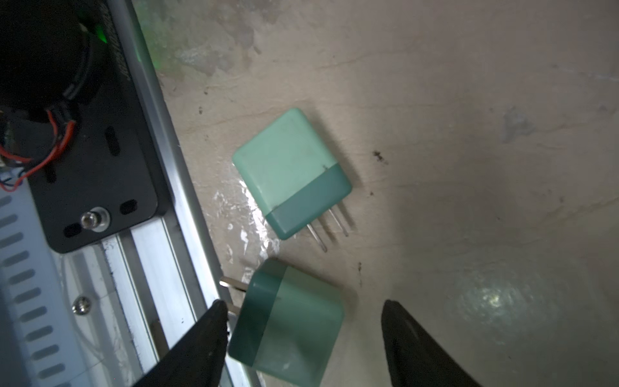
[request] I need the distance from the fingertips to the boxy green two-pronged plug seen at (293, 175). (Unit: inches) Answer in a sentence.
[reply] It measures 2.3 inches.
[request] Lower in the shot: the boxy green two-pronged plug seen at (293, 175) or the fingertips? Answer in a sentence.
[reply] The fingertips are lower in the shot.
